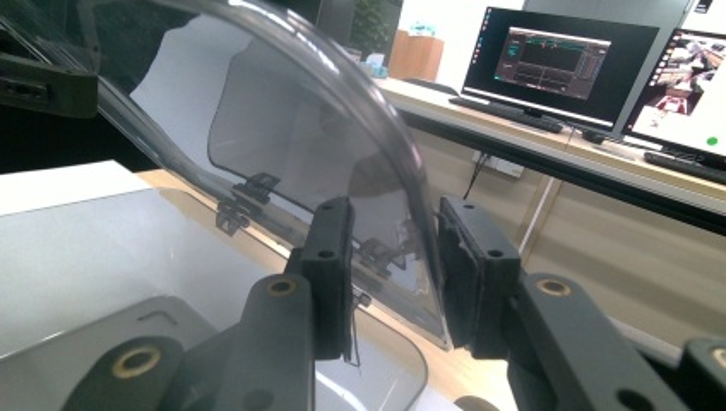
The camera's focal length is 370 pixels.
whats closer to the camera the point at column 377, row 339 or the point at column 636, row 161 point at column 377, row 339
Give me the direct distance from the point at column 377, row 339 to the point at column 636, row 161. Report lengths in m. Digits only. 1.265
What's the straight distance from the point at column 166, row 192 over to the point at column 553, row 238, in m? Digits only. 1.272
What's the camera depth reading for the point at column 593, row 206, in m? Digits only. 1.168
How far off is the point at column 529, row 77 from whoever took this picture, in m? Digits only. 1.473
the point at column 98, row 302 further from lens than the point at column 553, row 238 nope
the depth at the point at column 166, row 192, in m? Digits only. 0.273
